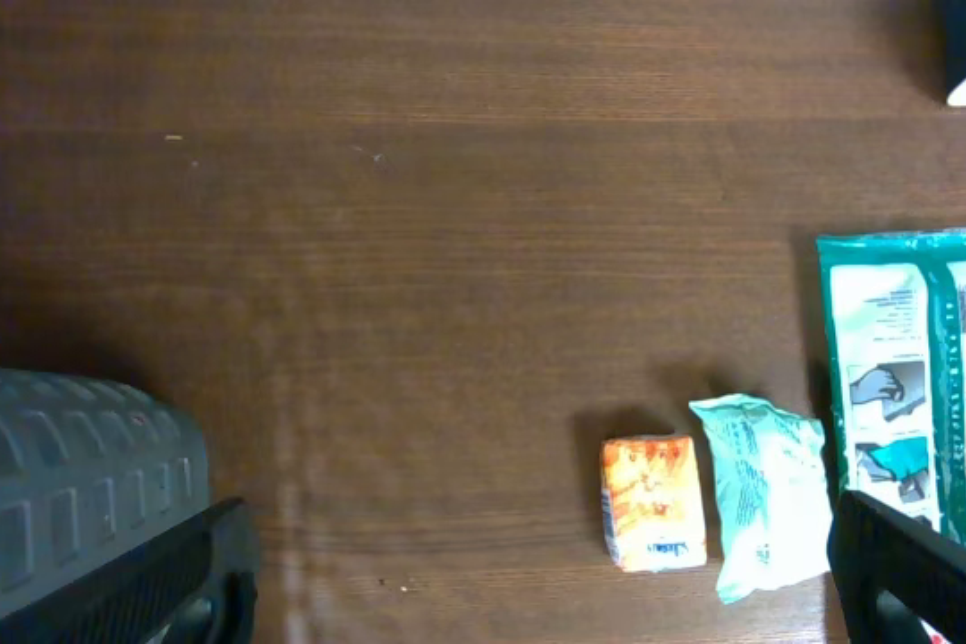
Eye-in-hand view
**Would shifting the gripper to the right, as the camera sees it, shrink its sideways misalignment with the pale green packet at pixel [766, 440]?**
Yes.

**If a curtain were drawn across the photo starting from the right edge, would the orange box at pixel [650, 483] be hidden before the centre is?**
Yes.

